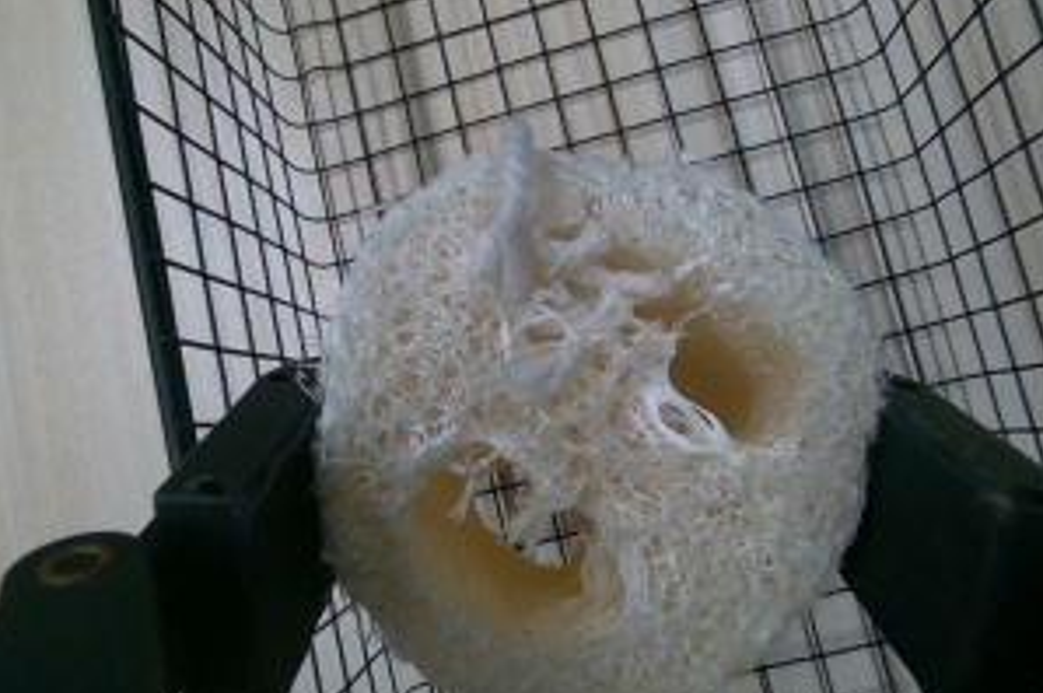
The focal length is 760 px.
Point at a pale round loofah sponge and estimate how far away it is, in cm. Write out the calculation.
Location: (603, 344)
Endpoints: (322, 379), (858, 500)
Apparent size = √((858 - 322)² + (500 - 379)²) = 549 px
Physical size ≈ 5.0 cm
Distance = focal length · physical size / apparent size = 760 · 5.0 / 549 = 6.9 cm
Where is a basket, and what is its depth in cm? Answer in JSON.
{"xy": [908, 78], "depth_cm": 18.1}
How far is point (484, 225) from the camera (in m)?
0.06
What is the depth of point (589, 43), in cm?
19.2
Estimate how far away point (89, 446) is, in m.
0.20
